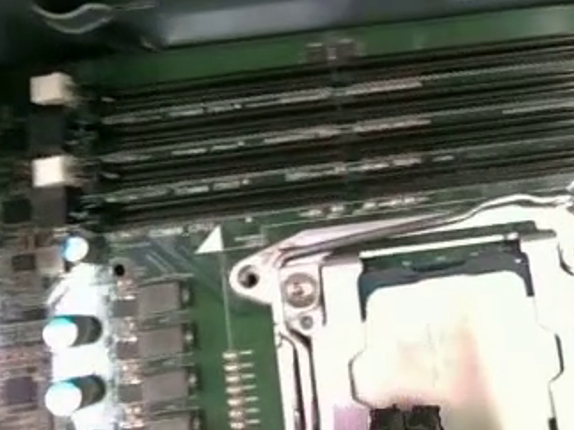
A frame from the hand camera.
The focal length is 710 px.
How far off is the cpu seen at (x=450, y=366) from whoever took this picture? Give it in inches. Reply in plain English.
Answer:
Looking through the camera, the cpu seen at (x=450, y=366) is about 6.5 in away.
distance point (x=34, y=55) and the cpu seen at (x=450, y=366)
Give it in inches. Reply in plain English.
Answer:
Going straight from point (x=34, y=55) to the cpu seen at (x=450, y=366) covers 5.2 in.
How far is point (x=530, y=409) away from point (x=2, y=299)? Give it in inches. Reply in plain English.
Answer:
A string stretched from point (x=530, y=409) to point (x=2, y=299) would measure 5.2 in.
